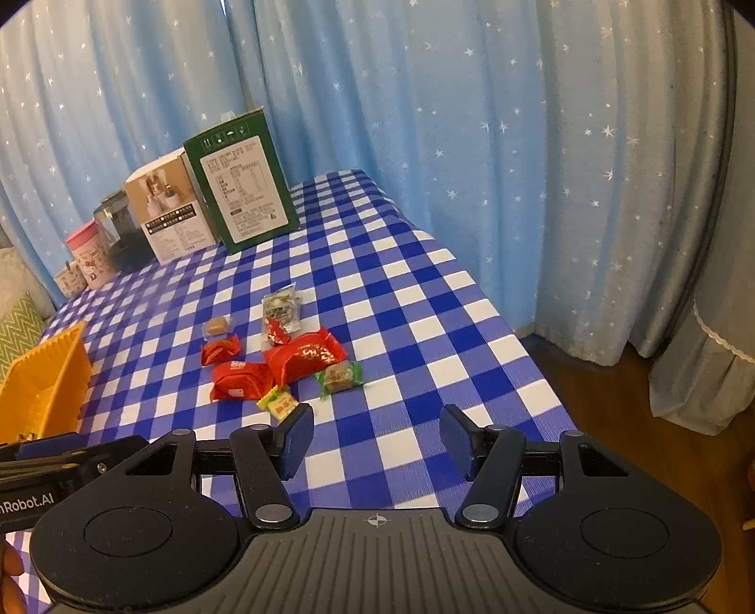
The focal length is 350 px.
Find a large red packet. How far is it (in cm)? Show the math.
Location: (307, 353)
Endpoints: (271, 370), (337, 340)
Size in pixels = sqrt((337 - 271)^2 + (370 - 340)^2) = 72 px
Real size ≈ 6.4 cm
Distance = focal length * real size / size in pixels = 350 * 6.4 / 72 = 31.1 cm
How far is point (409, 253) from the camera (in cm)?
42.5
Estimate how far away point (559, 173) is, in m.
0.748
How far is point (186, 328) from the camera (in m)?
0.408
